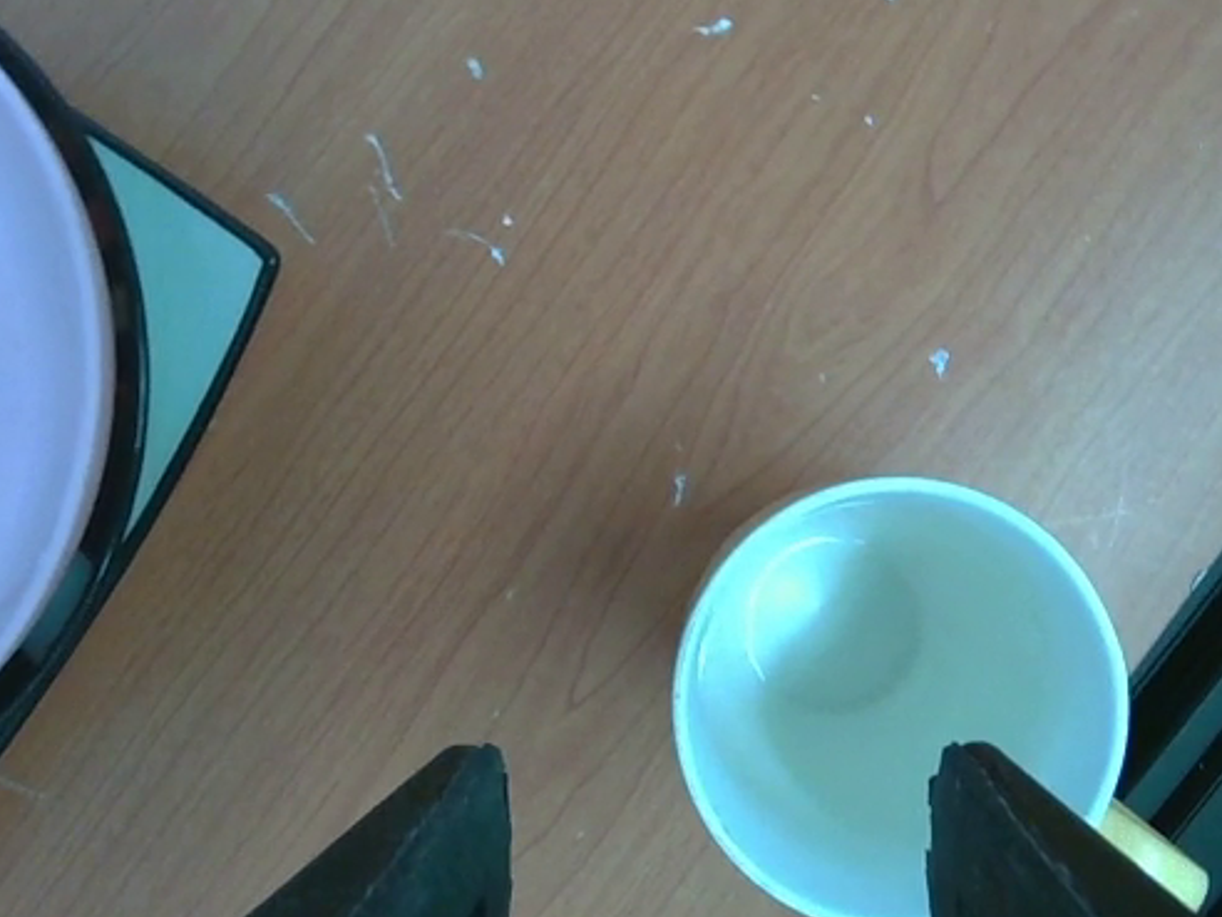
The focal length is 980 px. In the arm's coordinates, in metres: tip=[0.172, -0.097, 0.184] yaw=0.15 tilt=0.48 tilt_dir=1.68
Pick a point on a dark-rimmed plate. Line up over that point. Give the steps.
Dark-rimmed plate: pixel (120, 346)
Where the gripper would land: (707, 667)
Gap right in the image: about -0.130 m
Gap up in the image: about 0.064 m
Image right, in the arm's axes = (cos(yaw), sin(yaw)) = (cos(0.15), sin(0.15)) = (0.989, 0.149)
Image up, in the arm's axes = (-sin(yaw), cos(yaw)) = (-0.149, 0.989)
Move = gap right * image right + gap up * image up = -0.130 * (0.989, 0.149) + 0.064 * (-0.149, 0.989) = (-0.138, 0.044) m
Target = tip + move = (0.172, -0.097) + (-0.138, 0.044) = (0.034, -0.053) m
Distance to move = sqrt((-0.138)^2 + 0.044^2) = 0.145 m
Lined up before moving (within 0.02 m)? 0.145 >= 0.02, so no
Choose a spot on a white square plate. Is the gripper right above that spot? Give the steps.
White square plate: pixel (194, 296)
Where the gripper would land: (707, 667)
Gap right in the image: about -0.129 m
Gap up in the image: about 0.081 m
Image right, in the arm's axes = (cos(yaw), sin(yaw)) = (cos(0.15), sin(0.15)) = (0.989, 0.149)
Image up, in the arm's axes = (-sin(yaw), cos(yaw)) = (-0.149, 0.989)
Move = gap right * image right + gap up * image up = -0.129 * (0.989, 0.149) + 0.081 * (-0.149, 0.989) = (-0.140, 0.061) m
Target = tip + move = (0.172, -0.097) + (-0.140, 0.061) = (0.032, -0.036) m
Distance to move = sqrt((-0.140)^2 + 0.061^2) = 0.153 m
Lined up (within 0.02 m)? 0.153 >= 0.02, so no
